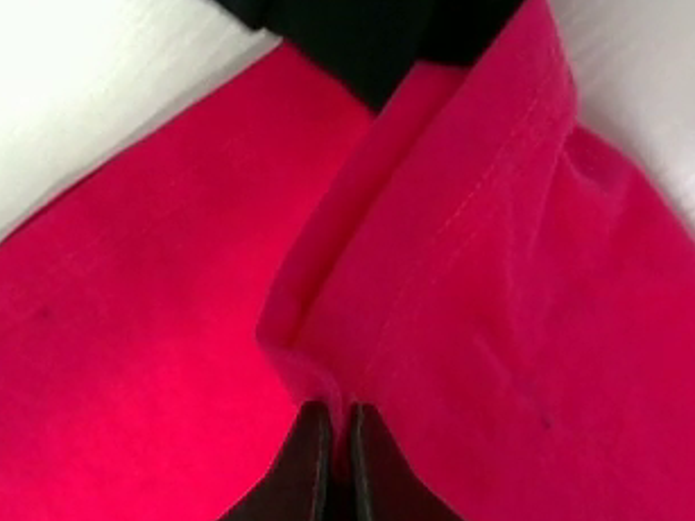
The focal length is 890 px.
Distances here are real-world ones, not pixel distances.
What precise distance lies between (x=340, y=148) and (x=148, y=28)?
5.8 cm

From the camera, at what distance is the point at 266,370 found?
0.884 feet

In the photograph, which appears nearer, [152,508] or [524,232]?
[524,232]

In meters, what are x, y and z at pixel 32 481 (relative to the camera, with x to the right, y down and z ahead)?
(-0.108, 0.076, 0.301)

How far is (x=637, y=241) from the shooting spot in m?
0.226

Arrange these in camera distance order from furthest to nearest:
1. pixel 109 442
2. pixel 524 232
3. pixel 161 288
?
1. pixel 109 442
2. pixel 161 288
3. pixel 524 232

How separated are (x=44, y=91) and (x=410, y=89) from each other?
0.112m

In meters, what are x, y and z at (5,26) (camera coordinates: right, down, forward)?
(-0.091, -0.062, 0.241)

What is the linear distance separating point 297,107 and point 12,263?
0.102m

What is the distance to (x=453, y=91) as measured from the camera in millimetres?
191

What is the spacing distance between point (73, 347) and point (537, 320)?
14.5 cm

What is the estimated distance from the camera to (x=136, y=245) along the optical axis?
259mm

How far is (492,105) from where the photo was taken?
19.2 centimetres

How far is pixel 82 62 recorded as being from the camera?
0.241 meters

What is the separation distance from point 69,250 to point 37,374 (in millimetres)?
48

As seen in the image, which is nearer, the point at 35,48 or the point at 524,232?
the point at 524,232

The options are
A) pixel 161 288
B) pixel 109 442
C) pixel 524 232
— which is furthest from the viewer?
pixel 109 442

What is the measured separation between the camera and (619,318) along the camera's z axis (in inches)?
8.96

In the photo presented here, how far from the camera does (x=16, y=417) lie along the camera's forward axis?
0.958 ft

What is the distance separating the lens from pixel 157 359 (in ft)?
0.896

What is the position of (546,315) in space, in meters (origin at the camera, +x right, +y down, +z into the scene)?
(0.050, 0.014, 0.222)

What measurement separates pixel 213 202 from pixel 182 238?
16 millimetres
